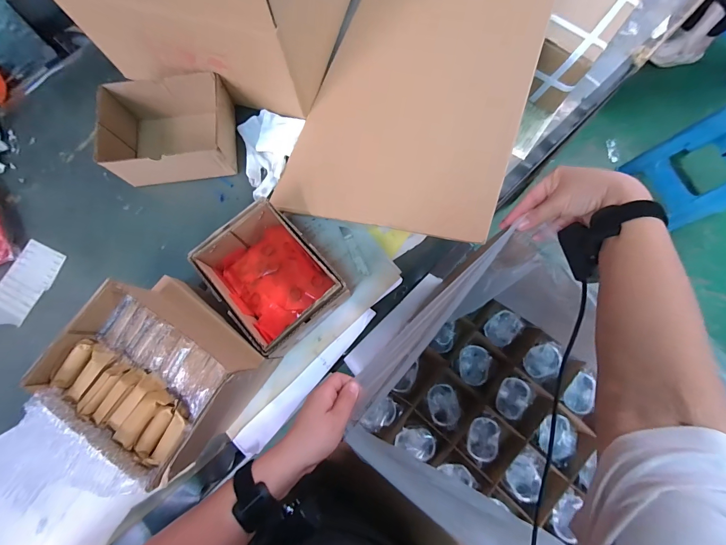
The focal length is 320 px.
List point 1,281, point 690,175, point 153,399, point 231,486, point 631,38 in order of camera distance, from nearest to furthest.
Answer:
1. point 231,486
2. point 153,399
3. point 1,281
4. point 631,38
5. point 690,175

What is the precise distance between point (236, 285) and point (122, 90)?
1.228ft

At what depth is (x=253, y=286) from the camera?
0.542 meters

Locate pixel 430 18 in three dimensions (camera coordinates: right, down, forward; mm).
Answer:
(115, -433, 549)

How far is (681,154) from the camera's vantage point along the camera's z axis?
1359 millimetres

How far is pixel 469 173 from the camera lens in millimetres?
441

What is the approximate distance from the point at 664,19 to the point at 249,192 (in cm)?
89.6

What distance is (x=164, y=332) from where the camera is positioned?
1.316 feet

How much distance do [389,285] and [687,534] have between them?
41.4 cm

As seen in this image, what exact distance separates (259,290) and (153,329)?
0.165 metres

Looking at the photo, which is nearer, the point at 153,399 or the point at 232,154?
the point at 153,399

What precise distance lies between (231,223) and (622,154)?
1660mm

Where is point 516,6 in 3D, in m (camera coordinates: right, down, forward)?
(0.239, -0.416, 0.503)

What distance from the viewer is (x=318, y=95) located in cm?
62.9

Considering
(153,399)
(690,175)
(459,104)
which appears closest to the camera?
(153,399)

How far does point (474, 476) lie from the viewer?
0.583 metres

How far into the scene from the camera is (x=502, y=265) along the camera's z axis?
45.9 cm

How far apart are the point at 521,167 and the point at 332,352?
481 millimetres

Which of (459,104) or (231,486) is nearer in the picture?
(231,486)

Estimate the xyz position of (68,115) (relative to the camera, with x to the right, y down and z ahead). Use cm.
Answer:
(-62.0, -33.1, 67.8)

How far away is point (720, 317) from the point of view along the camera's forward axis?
129.2 cm

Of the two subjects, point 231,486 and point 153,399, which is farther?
point 153,399

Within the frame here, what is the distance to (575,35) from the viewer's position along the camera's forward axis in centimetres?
51.4
